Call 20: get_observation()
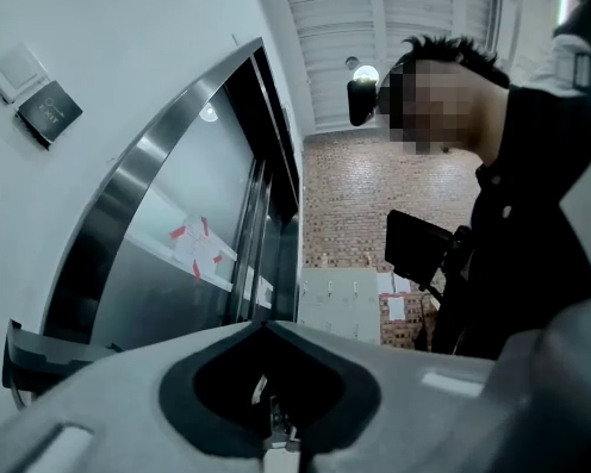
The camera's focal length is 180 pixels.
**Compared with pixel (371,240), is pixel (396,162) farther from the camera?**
Yes.

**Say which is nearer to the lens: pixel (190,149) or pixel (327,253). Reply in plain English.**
Pixel (190,149) is closer.

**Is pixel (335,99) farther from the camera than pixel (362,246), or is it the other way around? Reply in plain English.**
My answer is pixel (335,99).

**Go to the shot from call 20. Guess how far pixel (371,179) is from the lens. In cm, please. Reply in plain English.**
The camera is 326 centimetres from pixel (371,179).

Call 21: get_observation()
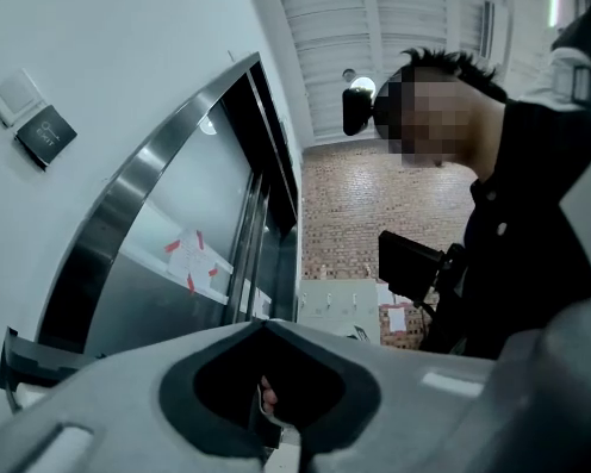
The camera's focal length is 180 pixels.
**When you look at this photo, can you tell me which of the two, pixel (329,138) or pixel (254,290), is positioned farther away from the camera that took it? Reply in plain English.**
Pixel (329,138), by depth.

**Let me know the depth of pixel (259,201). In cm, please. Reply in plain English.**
About 164 centimetres from the camera.

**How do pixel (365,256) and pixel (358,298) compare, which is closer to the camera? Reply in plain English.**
That's pixel (358,298).

